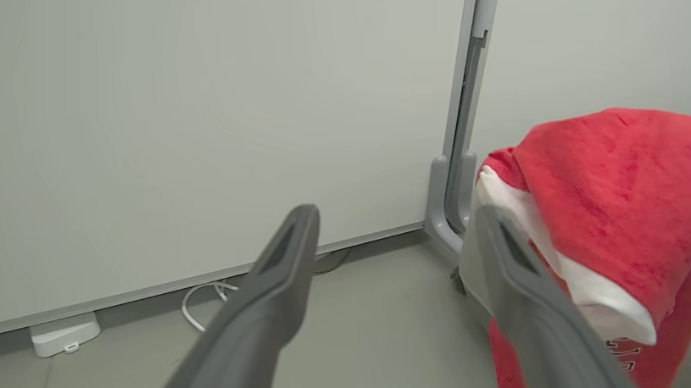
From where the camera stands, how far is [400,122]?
798mm

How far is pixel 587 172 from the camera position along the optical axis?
161 millimetres

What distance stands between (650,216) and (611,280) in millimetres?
32

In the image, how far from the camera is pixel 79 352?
734 mm

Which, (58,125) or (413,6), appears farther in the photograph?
(413,6)

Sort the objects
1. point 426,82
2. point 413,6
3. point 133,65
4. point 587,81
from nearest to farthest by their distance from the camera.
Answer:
1. point 133,65
2. point 413,6
3. point 426,82
4. point 587,81

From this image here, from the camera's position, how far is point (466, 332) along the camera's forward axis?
29.64 inches

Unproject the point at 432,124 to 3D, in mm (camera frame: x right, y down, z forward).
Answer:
(178, -144, 829)

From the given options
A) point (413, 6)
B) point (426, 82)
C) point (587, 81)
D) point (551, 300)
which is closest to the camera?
point (551, 300)

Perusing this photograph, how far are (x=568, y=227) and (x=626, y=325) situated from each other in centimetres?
4.2

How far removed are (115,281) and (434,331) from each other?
1.789 feet

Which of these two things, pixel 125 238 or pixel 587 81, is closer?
pixel 125 238

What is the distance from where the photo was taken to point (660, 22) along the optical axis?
927 millimetres

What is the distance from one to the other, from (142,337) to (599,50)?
1.12 meters

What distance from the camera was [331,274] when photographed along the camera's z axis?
90.4cm

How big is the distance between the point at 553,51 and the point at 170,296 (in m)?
0.94

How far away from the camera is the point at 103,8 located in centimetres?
55.3

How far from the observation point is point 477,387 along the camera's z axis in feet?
2.13

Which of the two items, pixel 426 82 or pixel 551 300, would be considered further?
pixel 426 82

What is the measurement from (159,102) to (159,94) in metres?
0.01

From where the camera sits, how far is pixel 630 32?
2.971 ft

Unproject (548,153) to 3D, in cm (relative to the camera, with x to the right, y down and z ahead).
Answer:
(9.4, -1.9, 18.0)

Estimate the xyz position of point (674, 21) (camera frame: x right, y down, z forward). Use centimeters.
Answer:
(85.1, -45.2, 94.1)
